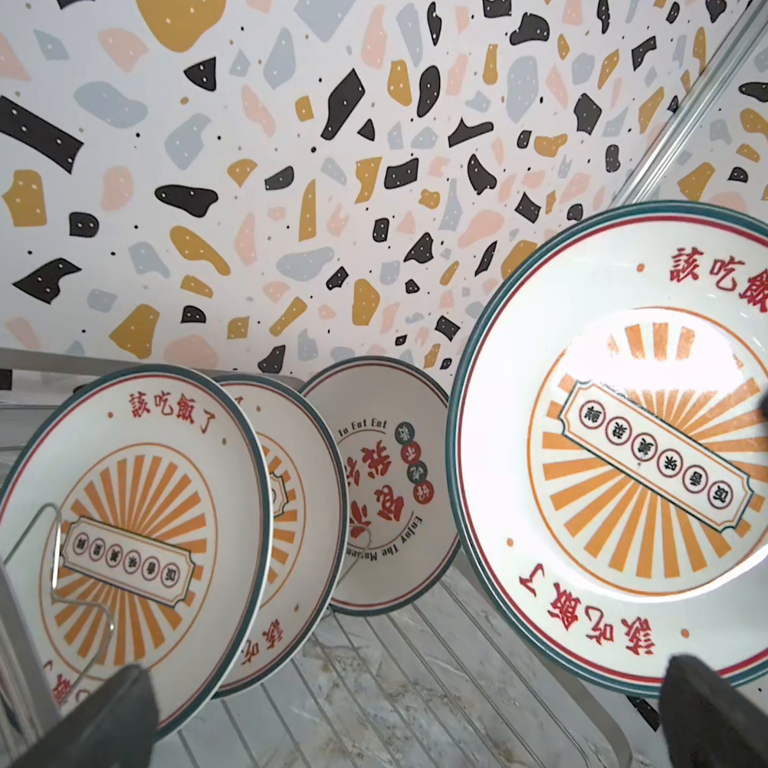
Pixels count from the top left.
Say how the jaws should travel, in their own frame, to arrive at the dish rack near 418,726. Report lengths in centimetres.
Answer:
Right by 1.2 centimetres / down by 31.7 centimetres / forward by 20.0 centimetres
